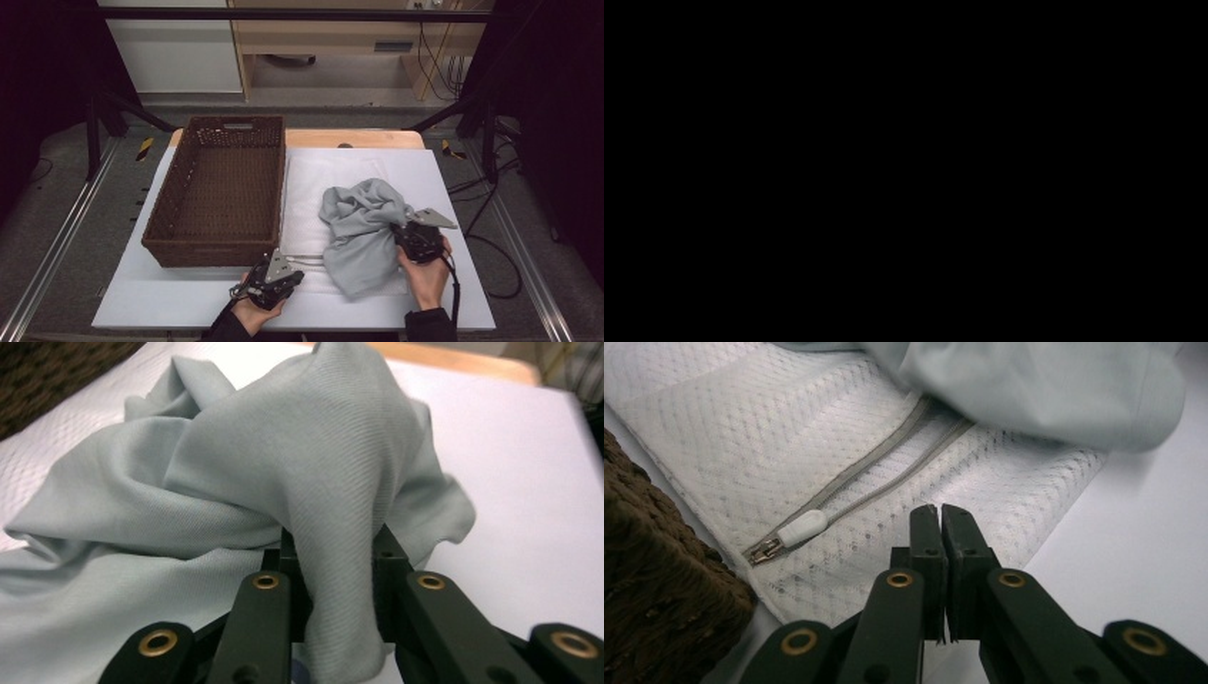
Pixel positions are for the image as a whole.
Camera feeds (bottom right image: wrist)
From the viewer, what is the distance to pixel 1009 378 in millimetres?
147

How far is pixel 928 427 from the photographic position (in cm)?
15.9

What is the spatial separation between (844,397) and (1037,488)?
10.9cm

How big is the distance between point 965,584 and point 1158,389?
146mm

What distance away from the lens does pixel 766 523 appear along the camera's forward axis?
12.3 cm

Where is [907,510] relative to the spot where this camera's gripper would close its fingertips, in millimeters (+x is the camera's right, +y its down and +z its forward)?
(-9, -8, 8)

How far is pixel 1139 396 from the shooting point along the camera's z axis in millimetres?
144

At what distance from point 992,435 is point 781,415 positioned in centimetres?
10.6

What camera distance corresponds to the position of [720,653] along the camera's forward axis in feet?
0.314

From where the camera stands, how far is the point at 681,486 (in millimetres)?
127

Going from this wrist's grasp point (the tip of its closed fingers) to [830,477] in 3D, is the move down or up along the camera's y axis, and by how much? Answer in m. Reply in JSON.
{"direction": "up", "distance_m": 0.023}

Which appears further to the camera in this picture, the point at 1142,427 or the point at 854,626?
the point at 1142,427

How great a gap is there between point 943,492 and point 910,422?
0.157 ft

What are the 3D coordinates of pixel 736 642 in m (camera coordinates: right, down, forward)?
(-0.055, 0.042, 0.100)

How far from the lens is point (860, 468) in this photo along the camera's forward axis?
0.142 metres

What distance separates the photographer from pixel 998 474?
0.142 metres

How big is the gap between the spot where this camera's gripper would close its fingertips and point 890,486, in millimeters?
36

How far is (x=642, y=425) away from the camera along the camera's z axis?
14.7cm

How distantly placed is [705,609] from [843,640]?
4.2cm

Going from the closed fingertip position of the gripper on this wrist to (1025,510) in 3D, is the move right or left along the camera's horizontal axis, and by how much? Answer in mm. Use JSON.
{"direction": "right", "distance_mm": 40}

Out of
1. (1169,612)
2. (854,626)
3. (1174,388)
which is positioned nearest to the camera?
(854,626)

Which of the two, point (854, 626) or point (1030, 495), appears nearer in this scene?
point (854, 626)

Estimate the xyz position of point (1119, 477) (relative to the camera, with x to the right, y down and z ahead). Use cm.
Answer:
(10.3, -1.7, 14.9)

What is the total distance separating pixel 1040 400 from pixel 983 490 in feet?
0.182

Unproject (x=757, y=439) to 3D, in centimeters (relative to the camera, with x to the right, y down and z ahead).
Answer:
(-7.0, -3.5, 14.5)

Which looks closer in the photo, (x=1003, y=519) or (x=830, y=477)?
(x=1003, y=519)

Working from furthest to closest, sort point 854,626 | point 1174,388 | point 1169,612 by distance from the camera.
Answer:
point 1174,388
point 1169,612
point 854,626
